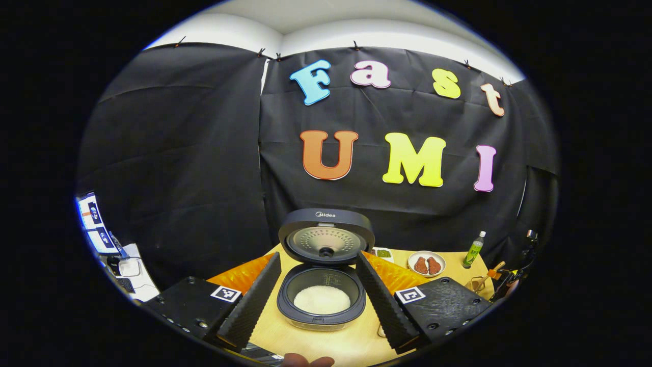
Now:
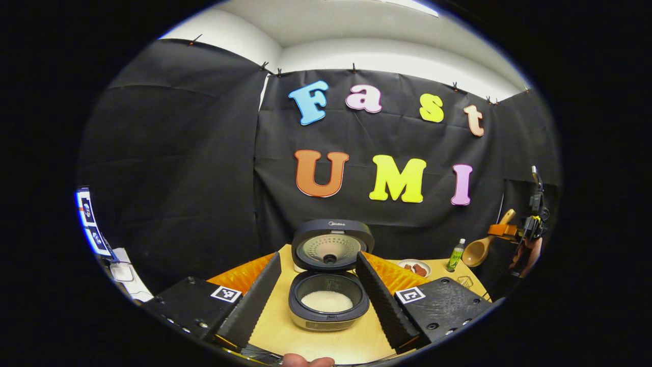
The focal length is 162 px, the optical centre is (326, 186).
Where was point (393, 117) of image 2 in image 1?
[404, 92]
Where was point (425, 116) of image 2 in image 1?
[440, 91]
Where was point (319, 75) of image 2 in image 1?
[319, 55]
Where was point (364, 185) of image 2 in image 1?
[377, 166]
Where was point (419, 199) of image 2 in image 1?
[439, 182]
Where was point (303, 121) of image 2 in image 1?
[307, 101]
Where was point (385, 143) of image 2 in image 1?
[398, 120]
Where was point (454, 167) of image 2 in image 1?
[477, 148]
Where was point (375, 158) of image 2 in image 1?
[387, 136]
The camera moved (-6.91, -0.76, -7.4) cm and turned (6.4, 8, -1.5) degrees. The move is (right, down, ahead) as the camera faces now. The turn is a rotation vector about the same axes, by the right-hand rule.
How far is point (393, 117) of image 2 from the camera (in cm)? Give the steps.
Match in image 1: (404, 92)
Lens distortion: too large to triangulate
Depth by eye ≈ 81.6 cm
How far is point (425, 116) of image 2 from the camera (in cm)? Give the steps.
Match in image 1: (440, 91)
Lens distortion: too large to triangulate
Depth by eye ≈ 77.1 cm
